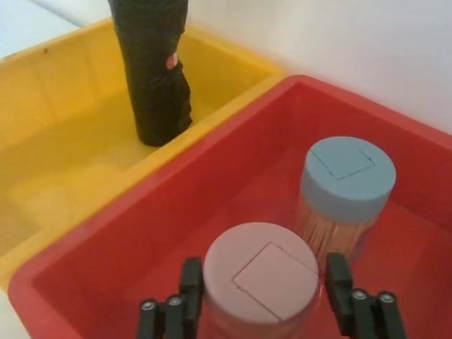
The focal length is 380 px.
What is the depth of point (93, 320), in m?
0.221
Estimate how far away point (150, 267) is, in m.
0.243
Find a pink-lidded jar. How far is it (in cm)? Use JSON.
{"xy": [260, 275], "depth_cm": 16.0}
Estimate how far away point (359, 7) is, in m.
0.255
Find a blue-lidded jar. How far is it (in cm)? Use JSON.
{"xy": [349, 177], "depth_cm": 20.3}
